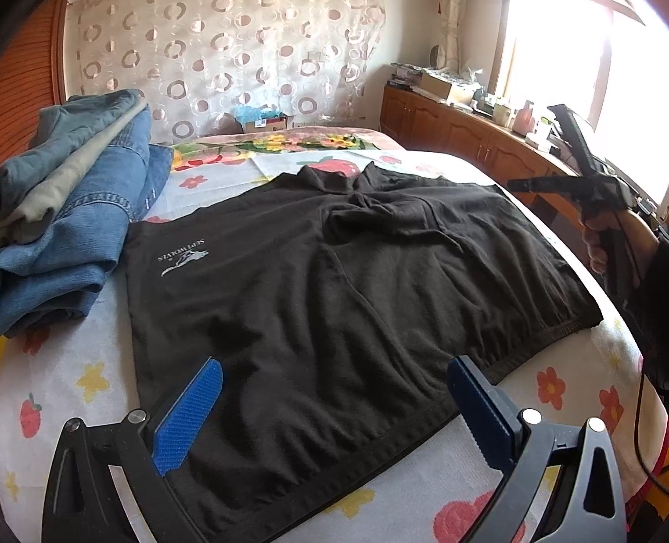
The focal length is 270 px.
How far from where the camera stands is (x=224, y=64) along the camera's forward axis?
1335 mm

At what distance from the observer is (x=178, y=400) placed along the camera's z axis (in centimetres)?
7.1

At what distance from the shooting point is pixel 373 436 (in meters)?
0.111

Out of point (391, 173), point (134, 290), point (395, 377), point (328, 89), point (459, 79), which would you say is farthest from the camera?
point (328, 89)

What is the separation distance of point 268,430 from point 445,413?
0.293 ft

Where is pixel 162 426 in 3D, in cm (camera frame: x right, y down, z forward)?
(-5.0, 4.4, 5.8)

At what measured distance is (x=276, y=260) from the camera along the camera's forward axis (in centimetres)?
19.0

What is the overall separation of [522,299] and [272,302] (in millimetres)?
190

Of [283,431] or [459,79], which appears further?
[459,79]

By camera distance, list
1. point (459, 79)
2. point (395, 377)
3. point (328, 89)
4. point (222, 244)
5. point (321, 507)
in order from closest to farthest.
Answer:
point (321, 507)
point (395, 377)
point (222, 244)
point (459, 79)
point (328, 89)

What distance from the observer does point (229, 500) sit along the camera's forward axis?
8.0 cm

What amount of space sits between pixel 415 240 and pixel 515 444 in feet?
0.619

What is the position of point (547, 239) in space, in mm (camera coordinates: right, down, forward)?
(287, -48, 283)

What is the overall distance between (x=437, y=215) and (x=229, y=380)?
23.0 cm

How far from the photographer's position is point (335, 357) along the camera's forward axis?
14.3 cm

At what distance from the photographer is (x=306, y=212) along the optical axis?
23.9 centimetres

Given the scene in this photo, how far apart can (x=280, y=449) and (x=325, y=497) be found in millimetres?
31

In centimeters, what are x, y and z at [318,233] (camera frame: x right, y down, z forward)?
(-1.3, -3.1, 22.0)

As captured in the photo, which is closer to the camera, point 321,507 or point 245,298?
point 321,507

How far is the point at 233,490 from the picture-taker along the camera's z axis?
8.4 centimetres

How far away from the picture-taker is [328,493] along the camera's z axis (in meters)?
0.090

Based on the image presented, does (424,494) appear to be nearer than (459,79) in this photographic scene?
Yes

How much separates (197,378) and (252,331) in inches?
2.41
